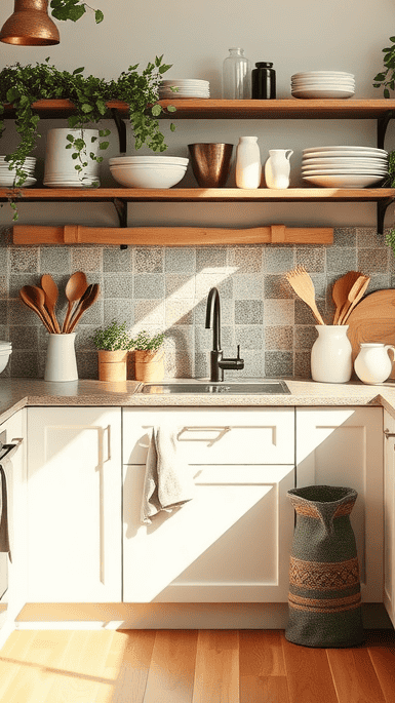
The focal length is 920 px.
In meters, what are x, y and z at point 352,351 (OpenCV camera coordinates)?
(0.62, 0.00, 3.69)

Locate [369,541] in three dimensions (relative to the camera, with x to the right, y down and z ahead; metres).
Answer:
(0.60, 0.66, 3.26)

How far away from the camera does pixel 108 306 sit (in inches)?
148

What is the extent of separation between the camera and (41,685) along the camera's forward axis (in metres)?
2.94

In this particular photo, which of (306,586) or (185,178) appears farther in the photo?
(185,178)

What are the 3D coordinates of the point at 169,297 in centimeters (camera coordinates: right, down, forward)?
(-11, -22, 373)

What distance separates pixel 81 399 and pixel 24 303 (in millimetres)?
685

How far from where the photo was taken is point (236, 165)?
351cm

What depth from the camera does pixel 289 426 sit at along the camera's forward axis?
3248 millimetres

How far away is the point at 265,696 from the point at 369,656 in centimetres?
47

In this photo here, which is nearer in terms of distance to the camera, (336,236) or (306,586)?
(306,586)

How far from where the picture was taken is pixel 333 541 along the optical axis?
3.11 metres

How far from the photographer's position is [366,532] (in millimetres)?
3254

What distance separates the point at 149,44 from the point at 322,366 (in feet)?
4.81

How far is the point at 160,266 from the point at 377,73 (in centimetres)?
117

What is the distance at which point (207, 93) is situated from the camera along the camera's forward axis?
3.44m

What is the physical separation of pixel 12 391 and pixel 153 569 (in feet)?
2.63

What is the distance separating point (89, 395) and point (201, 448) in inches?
17.1

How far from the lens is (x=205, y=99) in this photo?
3.42 m

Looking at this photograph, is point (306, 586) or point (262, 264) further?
point (262, 264)

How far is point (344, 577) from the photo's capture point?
313 cm
